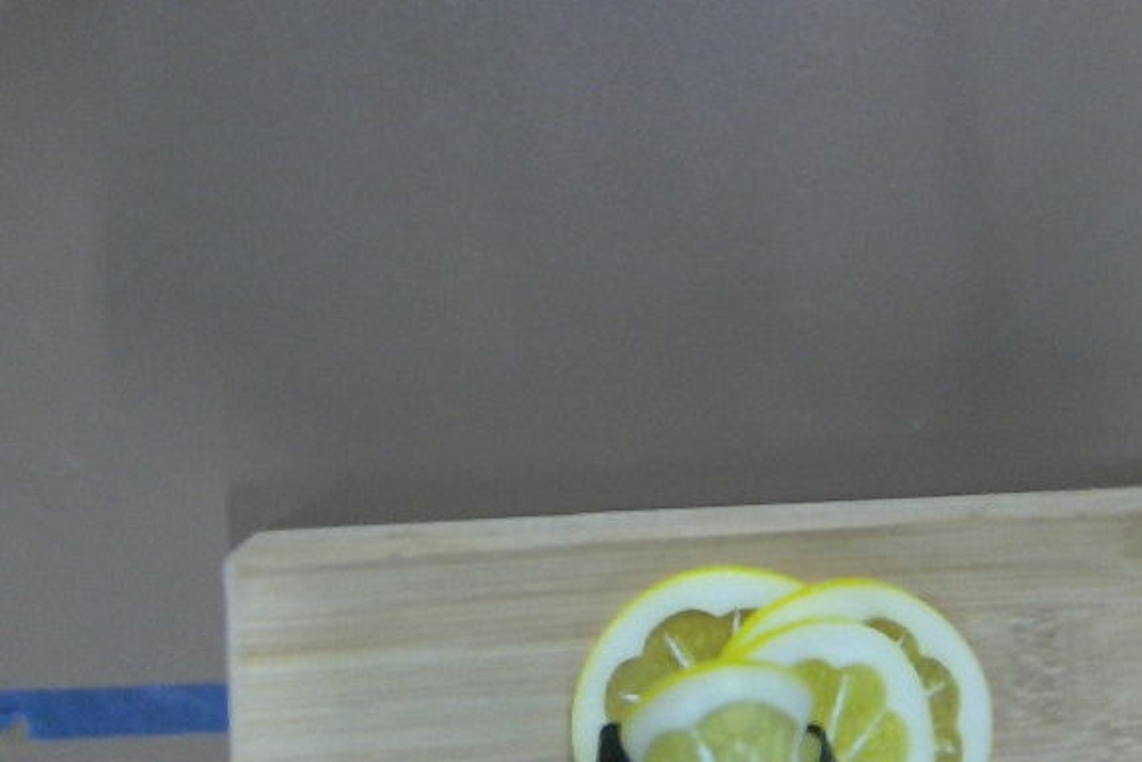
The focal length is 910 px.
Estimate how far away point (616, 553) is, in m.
0.177
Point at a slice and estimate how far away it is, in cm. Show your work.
Pixel: (873, 713)
Opposite edges: (813, 720), (890, 640)
Span in pixels = √((890 − 813)² + (720 − 640)²) = 111 px
Actual span ≈ 1.9 cm
Depth = focal length × actual span / span in pixels = 910 × 1.9 / 111 = 15.6 cm
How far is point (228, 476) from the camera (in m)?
0.189
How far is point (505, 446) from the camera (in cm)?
19.3
